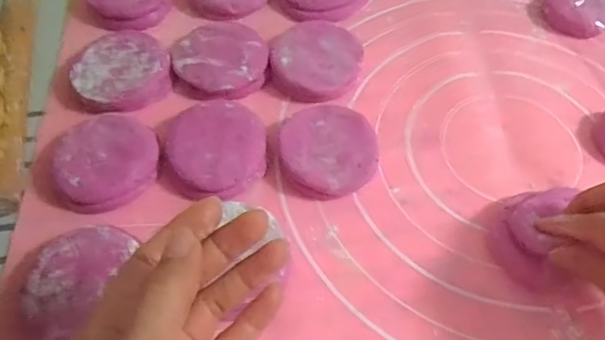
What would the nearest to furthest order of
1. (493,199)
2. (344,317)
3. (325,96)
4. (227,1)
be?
(344,317), (493,199), (325,96), (227,1)

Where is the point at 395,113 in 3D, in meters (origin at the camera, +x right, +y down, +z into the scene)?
(0.073, -0.044, 0.421)

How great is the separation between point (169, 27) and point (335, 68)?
15.0cm

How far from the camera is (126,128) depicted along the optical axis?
0.389 meters

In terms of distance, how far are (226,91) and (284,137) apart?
6.8 centimetres

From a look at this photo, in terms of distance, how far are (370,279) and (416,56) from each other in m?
0.203

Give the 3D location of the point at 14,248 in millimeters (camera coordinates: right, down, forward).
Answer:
(-185, 50, 348)

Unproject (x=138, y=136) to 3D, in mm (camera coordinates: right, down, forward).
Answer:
(-117, -24, 388)

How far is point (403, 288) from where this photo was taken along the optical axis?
1.122 feet

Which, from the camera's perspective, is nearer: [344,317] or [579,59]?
[344,317]

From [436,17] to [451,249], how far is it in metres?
0.222

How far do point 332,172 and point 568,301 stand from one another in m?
0.168

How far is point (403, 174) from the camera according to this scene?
389mm

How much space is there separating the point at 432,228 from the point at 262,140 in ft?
0.437

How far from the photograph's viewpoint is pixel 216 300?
24.6 centimetres

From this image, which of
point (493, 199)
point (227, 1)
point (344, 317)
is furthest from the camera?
point (227, 1)

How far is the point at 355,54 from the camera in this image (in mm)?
434

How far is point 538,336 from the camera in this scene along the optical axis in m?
0.323

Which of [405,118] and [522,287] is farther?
[405,118]

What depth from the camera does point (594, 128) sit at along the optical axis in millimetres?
401

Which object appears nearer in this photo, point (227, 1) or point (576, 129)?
point (576, 129)

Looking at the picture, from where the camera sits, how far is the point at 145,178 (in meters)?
0.377

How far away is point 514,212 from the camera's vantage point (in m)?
0.348
